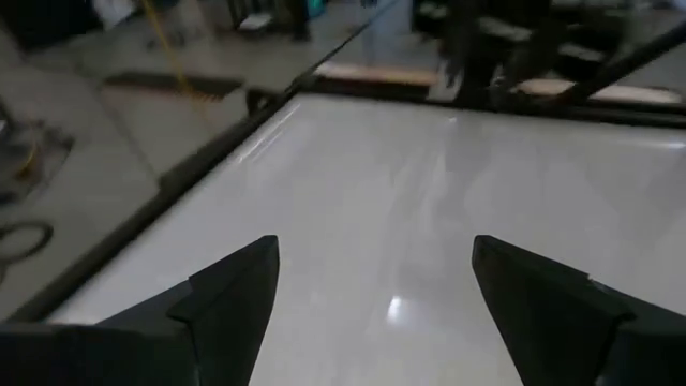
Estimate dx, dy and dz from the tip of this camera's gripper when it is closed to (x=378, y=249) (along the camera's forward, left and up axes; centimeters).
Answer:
(29.1, -2.8, -4.2)

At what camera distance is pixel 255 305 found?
86 millimetres

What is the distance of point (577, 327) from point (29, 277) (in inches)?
82.07

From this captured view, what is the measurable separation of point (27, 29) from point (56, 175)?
9.102ft

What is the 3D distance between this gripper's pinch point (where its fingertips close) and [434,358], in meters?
0.235

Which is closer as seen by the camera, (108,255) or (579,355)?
(579,355)

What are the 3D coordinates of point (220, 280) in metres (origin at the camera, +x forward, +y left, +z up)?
(0.076, 0.027, -0.018)

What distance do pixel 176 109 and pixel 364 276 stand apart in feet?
9.529

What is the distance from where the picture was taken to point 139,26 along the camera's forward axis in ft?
14.643

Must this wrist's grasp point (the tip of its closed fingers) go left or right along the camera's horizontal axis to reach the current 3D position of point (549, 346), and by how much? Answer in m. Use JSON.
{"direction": "right", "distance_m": 0.033}

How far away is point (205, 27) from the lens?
4.404 meters

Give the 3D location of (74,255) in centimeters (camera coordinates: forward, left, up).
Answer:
(161.6, 127.6, -27.8)

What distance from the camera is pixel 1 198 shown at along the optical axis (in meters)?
1.997

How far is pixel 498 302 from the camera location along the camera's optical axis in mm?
93

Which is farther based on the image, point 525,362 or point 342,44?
point 342,44

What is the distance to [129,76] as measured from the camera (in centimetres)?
346.5

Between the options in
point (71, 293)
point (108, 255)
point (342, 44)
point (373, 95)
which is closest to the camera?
point (71, 293)

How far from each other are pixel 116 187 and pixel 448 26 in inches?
87.65

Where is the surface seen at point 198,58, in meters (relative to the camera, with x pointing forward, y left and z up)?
(3.781, 1.611, 1.513)

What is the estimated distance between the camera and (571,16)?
0.935 ft

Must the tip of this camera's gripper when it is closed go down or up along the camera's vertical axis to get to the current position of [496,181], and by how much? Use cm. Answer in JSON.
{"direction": "up", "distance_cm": 4.0}

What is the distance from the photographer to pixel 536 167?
0.504m

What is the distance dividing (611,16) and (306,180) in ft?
1.245

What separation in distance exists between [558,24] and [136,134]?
2831 mm

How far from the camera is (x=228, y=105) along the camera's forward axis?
282.2 cm

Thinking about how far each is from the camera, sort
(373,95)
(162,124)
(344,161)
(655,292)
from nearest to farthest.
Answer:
(655,292), (344,161), (373,95), (162,124)

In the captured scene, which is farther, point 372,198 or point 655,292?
point 372,198
